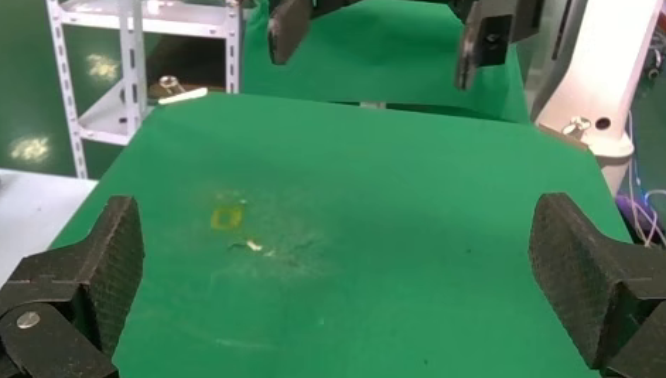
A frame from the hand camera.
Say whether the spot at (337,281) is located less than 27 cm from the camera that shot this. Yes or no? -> no
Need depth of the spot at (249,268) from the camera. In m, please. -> The depth is 0.58 m.
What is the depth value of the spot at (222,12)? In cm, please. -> Estimated at 151 cm.
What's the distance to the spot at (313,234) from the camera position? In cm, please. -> 63 cm, roughly.
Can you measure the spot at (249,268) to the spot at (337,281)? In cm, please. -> ~8 cm
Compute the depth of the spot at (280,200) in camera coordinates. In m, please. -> Around 0.67 m.
